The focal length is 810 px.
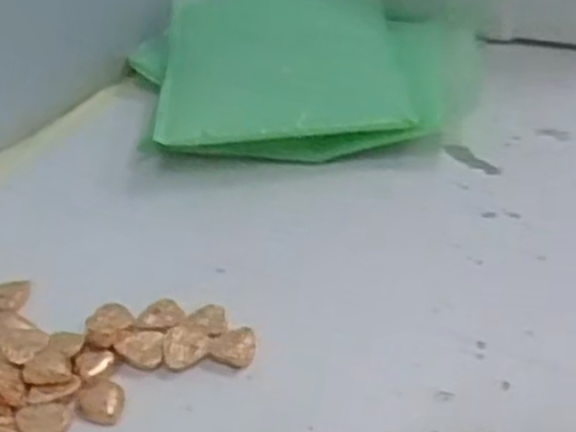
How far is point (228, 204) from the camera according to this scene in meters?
0.697

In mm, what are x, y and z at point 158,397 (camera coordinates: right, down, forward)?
(-85, 118, 520)

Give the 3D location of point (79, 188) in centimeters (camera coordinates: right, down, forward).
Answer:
(-19.8, -2.6, 76.4)

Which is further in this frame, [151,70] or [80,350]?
[151,70]

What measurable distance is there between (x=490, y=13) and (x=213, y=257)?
2.120 ft

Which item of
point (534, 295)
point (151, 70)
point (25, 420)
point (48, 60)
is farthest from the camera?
point (48, 60)

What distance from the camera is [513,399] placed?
1.622 ft

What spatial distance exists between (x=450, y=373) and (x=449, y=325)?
44mm

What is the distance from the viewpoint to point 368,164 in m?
0.740

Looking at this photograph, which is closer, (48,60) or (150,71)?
(150,71)

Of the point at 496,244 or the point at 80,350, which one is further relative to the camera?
the point at 496,244

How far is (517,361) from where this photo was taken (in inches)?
20.45

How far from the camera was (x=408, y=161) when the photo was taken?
734 mm

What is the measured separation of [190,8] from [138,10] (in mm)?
433

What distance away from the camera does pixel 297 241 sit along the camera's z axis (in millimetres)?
627

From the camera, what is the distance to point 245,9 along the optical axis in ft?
2.843

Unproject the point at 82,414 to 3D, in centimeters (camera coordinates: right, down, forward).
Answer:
(-13.2, 12.7, 50.9)

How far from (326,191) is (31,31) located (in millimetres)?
833

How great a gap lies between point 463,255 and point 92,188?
35.5 centimetres

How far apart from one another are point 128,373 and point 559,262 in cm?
32.4

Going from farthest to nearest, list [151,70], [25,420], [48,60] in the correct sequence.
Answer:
[48,60] → [151,70] → [25,420]

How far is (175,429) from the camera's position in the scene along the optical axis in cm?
49.6

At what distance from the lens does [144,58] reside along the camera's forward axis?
0.942 meters
